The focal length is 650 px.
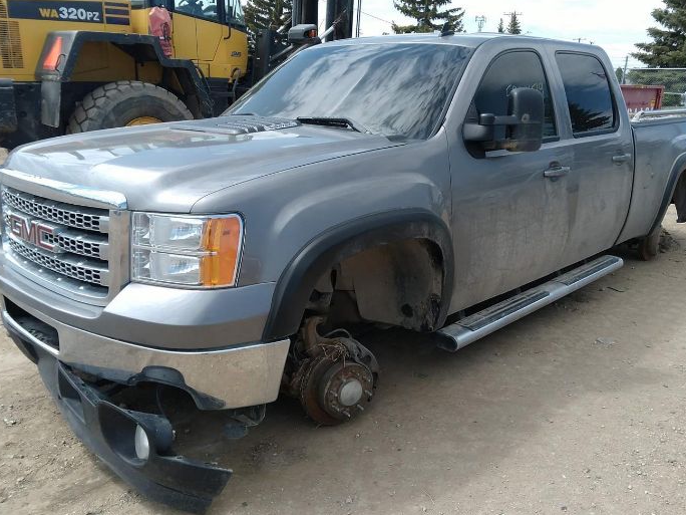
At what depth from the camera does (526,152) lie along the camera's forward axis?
3.71 m

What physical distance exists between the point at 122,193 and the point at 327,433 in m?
1.55

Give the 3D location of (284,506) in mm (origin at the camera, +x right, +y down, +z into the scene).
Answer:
(-247, 1050, 2741)

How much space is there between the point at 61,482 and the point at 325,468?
116 centimetres

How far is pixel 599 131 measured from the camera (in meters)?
4.71

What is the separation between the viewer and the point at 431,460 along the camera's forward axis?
3067mm

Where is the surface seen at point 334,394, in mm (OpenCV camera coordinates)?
(-40, 660, 3137)

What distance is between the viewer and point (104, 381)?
2946mm

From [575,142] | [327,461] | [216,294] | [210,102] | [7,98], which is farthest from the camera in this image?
[210,102]

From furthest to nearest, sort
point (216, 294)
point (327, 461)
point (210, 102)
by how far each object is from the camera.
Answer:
1. point (210, 102)
2. point (327, 461)
3. point (216, 294)

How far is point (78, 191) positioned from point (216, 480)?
4.24 feet

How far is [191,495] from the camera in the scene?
2586mm

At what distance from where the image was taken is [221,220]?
2492 mm

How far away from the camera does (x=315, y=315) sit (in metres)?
3.18

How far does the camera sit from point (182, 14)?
8.57 metres

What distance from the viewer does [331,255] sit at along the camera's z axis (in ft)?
9.05

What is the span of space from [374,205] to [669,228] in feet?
20.9

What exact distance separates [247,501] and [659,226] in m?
5.08

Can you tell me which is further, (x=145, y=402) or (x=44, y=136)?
(x=44, y=136)

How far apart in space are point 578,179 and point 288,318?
260cm

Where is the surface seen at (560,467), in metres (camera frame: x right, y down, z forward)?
(1.02, 0.99, 3.02)

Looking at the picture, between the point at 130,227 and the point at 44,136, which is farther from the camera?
the point at 44,136

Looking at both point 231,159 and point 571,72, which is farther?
point 571,72
